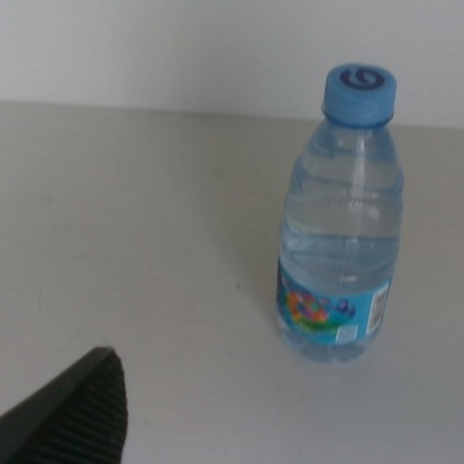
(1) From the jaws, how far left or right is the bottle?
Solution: The arm's lateral step to align the jaws with the bottle is 26 millimeters right.
